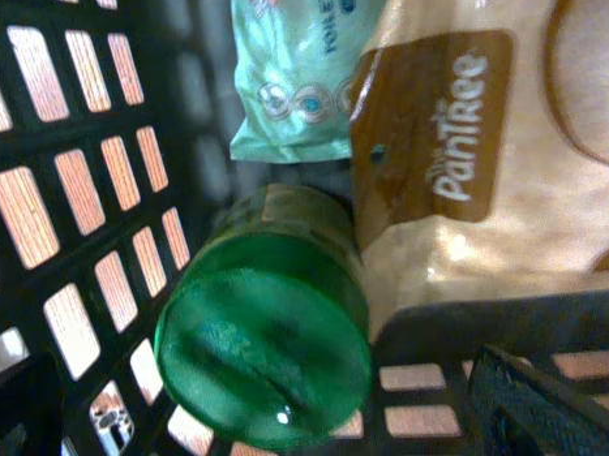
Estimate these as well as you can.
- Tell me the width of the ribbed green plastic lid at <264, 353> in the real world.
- The ribbed green plastic lid at <264, 353>: about 6.1cm.
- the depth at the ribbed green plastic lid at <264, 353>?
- The ribbed green plastic lid at <264, 353> sits about 11.7cm away.
